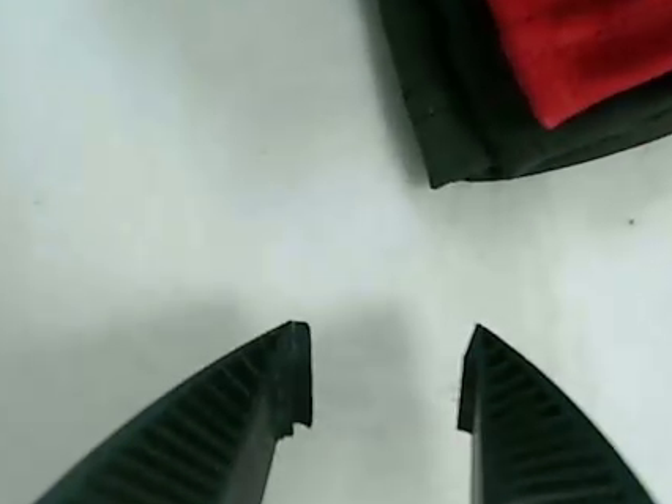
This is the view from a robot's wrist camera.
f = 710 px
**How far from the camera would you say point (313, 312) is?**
about 13.2 centimeters

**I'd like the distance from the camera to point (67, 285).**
about 13.2 centimeters

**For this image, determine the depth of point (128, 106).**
about 13.5 centimeters

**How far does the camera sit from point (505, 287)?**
about 13.3 centimeters

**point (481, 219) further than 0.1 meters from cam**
yes

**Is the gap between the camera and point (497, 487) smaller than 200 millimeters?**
yes

